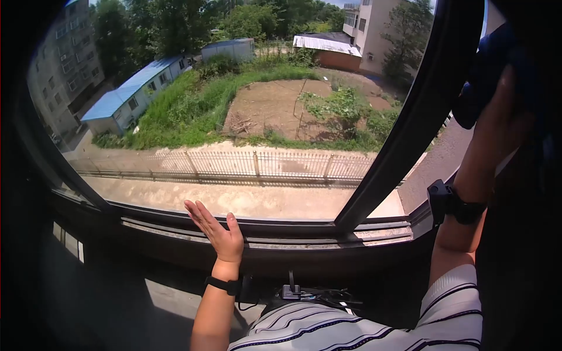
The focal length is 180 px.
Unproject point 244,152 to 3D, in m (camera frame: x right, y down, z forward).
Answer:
(-1.150, -0.869, 5.828)

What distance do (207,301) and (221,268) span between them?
86 mm

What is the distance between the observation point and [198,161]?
5988 mm

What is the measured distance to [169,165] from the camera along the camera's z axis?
6188 millimetres

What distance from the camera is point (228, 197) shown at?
0.528 meters

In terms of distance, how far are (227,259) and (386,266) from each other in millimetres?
1522

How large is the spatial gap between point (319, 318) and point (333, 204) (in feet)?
1.104

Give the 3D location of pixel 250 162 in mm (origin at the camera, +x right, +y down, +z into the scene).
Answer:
(-1034, -571, 6247)

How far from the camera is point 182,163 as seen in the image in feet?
20.323

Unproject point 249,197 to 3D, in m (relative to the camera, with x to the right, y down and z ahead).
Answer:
(-0.090, 0.054, 0.528)

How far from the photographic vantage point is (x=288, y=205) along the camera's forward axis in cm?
51.4

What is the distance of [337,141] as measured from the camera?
28.527ft

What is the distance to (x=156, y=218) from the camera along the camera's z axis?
1.411ft

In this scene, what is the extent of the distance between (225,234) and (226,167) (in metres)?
6.142

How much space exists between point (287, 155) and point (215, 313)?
6.169m

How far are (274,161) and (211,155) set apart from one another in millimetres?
2274

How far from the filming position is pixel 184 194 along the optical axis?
524 mm

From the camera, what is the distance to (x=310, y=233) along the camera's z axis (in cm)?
41.5
